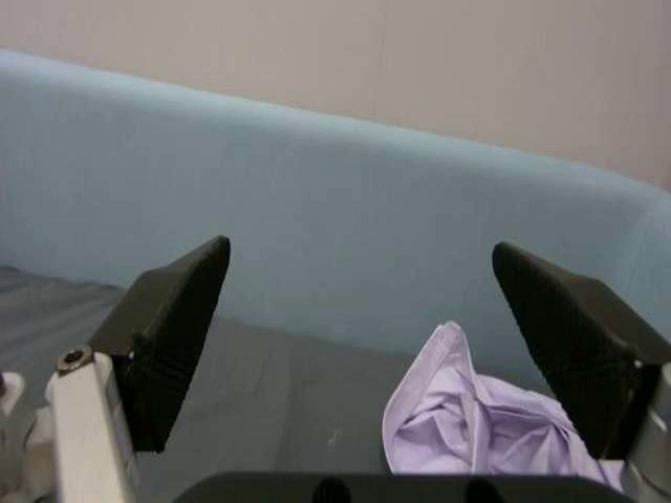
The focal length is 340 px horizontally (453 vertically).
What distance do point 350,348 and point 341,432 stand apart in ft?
0.80

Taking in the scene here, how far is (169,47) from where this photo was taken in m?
0.82

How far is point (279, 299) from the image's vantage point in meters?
0.80

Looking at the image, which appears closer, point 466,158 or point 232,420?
point 232,420

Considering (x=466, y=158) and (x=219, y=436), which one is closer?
(x=219, y=436)

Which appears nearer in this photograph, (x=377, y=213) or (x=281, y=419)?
(x=281, y=419)

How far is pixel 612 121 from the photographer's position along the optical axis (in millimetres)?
801

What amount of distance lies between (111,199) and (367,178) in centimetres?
58.4

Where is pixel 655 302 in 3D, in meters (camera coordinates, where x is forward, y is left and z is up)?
(0.656, -0.627, -0.070)

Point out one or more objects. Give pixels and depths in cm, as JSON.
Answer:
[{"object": "shirt", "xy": [472, 420], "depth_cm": 45.6}]

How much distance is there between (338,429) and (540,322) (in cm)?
45.2

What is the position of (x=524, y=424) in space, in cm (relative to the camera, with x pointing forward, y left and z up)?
(43.1, -24.5, -16.4)

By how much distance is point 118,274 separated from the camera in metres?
0.81

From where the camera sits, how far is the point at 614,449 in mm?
82

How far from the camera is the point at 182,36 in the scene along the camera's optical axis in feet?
2.67

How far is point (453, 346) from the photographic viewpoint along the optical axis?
531mm

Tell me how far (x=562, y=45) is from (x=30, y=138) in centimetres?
121.4

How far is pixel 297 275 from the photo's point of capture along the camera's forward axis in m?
0.78
